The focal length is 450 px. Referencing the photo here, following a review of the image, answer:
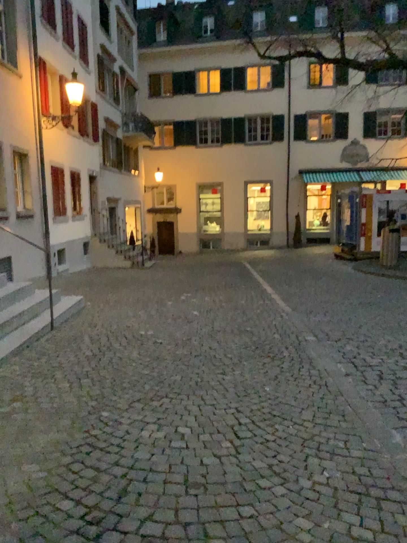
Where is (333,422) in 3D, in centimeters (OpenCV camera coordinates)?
(96, 116, 334)

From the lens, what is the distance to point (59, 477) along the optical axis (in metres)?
2.46

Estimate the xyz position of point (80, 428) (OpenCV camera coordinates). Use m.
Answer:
(-0.83, 1.10, 3.06)

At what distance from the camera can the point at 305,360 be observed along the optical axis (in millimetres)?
4715

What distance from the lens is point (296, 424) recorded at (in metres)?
3.28

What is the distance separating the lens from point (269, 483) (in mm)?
2506

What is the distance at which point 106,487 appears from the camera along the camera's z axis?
238 cm

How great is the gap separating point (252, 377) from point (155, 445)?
1.57 m

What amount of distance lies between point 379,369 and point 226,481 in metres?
2.51

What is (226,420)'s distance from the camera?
3.29 metres

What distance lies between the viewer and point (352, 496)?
244 centimetres

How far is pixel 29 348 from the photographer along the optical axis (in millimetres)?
4844

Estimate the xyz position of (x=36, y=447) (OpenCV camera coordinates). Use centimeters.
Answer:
(-103, 112, 278)

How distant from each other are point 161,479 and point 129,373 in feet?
6.00

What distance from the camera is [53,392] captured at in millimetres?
3701
